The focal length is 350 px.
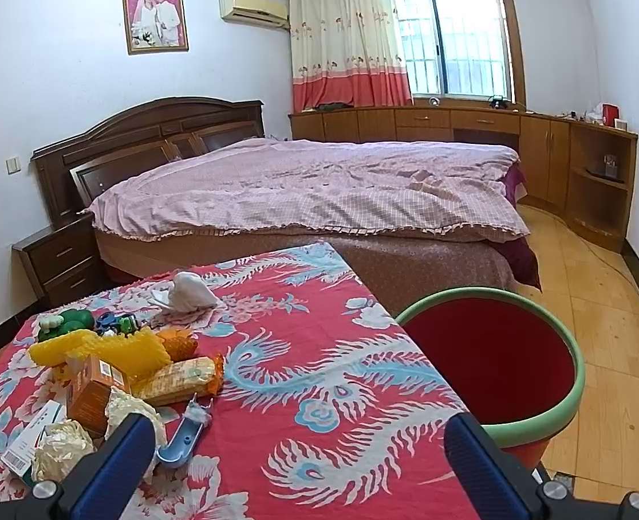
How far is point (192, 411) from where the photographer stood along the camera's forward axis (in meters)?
0.247

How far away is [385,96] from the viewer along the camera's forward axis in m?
3.165

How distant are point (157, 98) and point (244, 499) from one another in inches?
107.01

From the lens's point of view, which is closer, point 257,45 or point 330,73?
point 257,45

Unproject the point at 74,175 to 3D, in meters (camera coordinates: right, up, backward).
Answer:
(-1.437, 0.572, -1.697)

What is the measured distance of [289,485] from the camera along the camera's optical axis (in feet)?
0.642

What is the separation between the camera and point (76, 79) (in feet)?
5.426

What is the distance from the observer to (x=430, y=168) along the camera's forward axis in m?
1.386

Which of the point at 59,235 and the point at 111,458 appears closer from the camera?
the point at 111,458

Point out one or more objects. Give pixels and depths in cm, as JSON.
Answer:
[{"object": "barcode", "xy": [14, 460], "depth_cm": 18.2}, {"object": "orange box", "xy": [94, 390], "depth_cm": 22.8}, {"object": "green pumpkin toy", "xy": [68, 321], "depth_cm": 38.6}, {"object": "white tissue wad", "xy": [188, 290], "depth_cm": 40.3}, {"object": "biscuit packet", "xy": [182, 376], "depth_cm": 27.7}, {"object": "blue plastic scoop", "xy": [182, 439], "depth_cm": 22.7}]

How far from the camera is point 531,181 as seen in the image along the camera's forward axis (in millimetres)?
2497

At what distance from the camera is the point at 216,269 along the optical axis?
54.6 centimetres

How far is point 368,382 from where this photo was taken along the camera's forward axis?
0.282m

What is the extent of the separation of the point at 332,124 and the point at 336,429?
3483 mm

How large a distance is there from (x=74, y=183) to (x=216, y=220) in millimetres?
1262

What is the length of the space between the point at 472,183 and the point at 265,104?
2.842 metres

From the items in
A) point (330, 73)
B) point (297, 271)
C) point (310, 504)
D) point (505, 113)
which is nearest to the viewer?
point (310, 504)

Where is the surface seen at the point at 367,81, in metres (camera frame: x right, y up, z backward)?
(0.490, 1.798, -3.185)
